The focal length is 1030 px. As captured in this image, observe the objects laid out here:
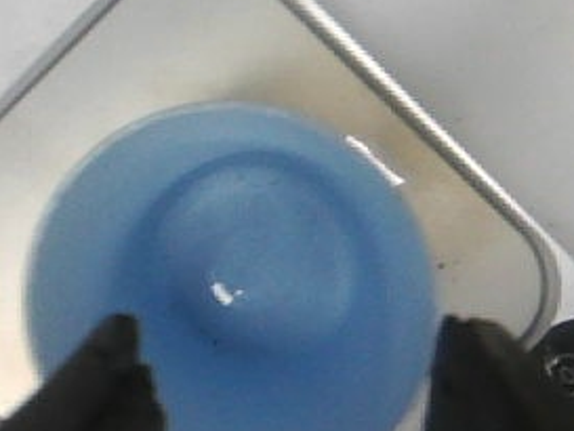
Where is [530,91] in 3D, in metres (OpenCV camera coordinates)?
(0.071, -0.036, 0.298)

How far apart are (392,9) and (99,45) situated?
0.088m

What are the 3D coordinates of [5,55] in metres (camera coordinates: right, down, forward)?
(-0.083, -0.047, 0.302)

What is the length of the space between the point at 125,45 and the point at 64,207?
9.1 centimetres

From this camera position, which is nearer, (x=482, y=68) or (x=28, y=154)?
(x=28, y=154)

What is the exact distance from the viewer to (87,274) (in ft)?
0.632

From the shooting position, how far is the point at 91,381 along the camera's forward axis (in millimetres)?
105

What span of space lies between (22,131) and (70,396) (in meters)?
0.176

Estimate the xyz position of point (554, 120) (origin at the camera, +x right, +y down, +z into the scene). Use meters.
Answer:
(0.078, -0.028, 0.298)

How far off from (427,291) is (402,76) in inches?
4.90

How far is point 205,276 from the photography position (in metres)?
0.206

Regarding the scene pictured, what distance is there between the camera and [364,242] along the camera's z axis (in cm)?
19.5

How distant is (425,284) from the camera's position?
7.40 inches

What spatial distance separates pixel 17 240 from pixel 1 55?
0.214 ft

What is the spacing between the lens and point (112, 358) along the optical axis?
0.365 ft

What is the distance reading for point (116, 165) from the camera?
0.187 meters

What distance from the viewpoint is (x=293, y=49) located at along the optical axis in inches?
10.46

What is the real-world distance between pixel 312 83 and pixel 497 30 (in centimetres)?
6.6

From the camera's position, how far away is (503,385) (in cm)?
10.3

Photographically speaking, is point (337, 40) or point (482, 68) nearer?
point (337, 40)
